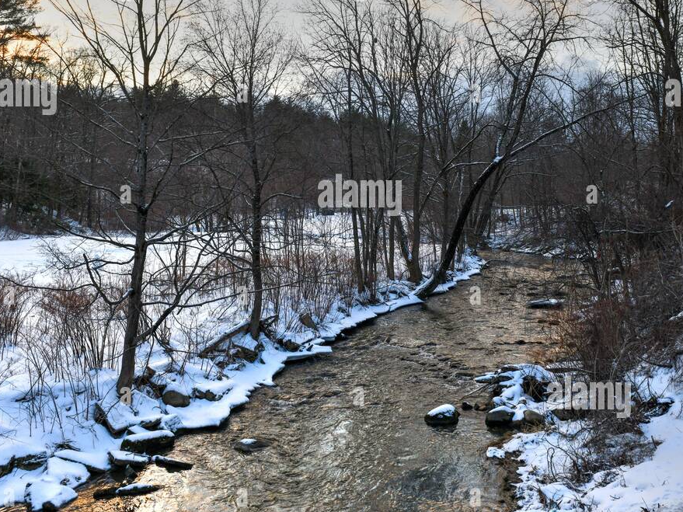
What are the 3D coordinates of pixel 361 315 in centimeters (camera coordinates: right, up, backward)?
(66, -190, -1675)

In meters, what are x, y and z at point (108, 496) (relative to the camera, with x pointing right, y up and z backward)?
(-2.87, -2.96, -6.68)

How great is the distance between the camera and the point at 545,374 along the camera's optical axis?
32.0 feet

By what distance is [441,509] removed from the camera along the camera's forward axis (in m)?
6.19

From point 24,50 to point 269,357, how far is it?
25616 millimetres

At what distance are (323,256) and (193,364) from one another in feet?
27.2

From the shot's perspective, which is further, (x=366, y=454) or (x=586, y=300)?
(x=586, y=300)

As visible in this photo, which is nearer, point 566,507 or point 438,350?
point 566,507

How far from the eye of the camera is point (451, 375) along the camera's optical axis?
1102 centimetres

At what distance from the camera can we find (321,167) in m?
20.4

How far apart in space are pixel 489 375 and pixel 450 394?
1.06m

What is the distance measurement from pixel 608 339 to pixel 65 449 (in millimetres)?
8444

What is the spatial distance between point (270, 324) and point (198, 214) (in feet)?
19.4

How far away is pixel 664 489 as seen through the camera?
16.7 feet

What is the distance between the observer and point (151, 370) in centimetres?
956

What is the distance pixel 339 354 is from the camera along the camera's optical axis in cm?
1308

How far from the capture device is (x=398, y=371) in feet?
37.9

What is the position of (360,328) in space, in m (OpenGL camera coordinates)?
(0.57, -2.15, -15.70)

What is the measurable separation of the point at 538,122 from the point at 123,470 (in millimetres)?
19921

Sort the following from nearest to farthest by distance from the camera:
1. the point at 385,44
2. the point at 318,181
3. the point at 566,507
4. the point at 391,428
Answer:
the point at 566,507, the point at 391,428, the point at 318,181, the point at 385,44

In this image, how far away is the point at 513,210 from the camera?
5117 centimetres

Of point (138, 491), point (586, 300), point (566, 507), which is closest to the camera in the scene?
point (566, 507)

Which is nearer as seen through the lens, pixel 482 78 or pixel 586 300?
pixel 586 300
